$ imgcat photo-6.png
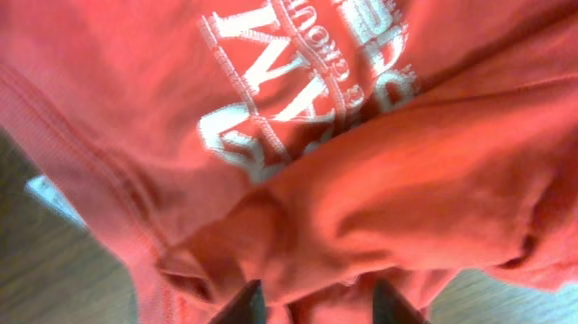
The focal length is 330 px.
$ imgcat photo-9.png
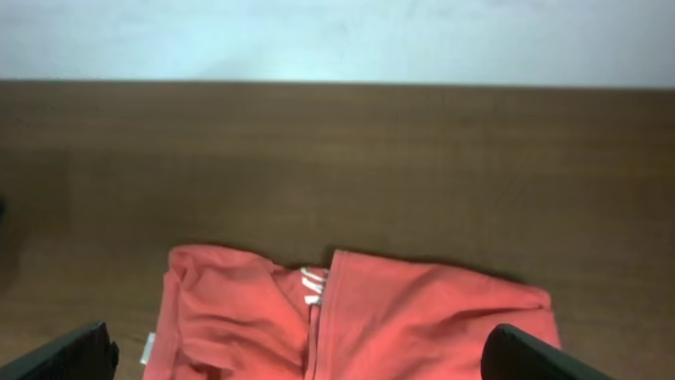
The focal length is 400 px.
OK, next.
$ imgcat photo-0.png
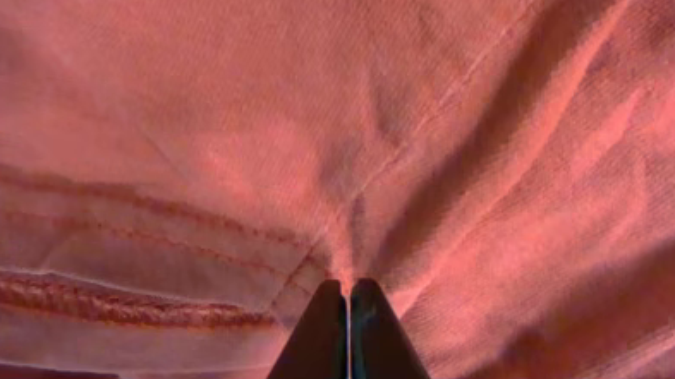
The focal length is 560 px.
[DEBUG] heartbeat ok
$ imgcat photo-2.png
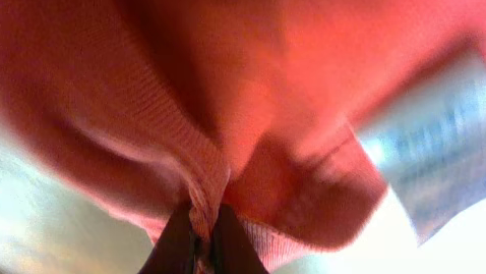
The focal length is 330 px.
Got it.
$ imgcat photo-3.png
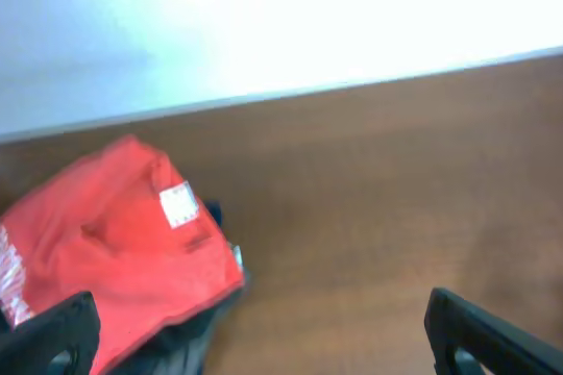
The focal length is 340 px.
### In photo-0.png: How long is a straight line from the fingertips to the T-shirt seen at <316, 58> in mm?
43 mm

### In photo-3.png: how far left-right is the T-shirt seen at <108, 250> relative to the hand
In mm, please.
left by 150 mm

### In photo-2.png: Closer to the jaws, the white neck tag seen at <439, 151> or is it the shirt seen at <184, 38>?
the shirt

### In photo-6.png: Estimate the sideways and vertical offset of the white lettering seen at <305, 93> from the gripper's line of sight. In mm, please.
left by 6 mm, then up by 46 mm

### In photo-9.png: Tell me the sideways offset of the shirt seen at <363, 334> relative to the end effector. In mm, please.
right by 64 mm

